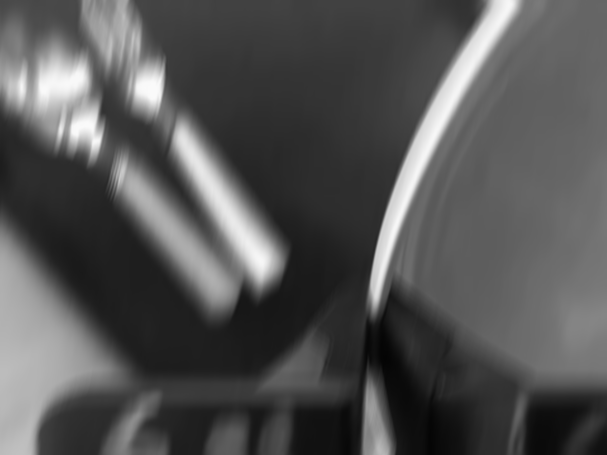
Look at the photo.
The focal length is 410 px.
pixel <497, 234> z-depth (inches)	4
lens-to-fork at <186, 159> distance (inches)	10
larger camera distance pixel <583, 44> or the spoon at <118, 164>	spoon at <118, 164>
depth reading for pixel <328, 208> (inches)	12
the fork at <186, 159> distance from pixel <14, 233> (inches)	4
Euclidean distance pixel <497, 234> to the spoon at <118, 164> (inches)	8
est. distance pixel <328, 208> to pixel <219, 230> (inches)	3
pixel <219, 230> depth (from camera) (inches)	10
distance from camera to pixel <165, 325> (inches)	9
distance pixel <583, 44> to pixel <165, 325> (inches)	9
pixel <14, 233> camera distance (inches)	9
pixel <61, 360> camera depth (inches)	9
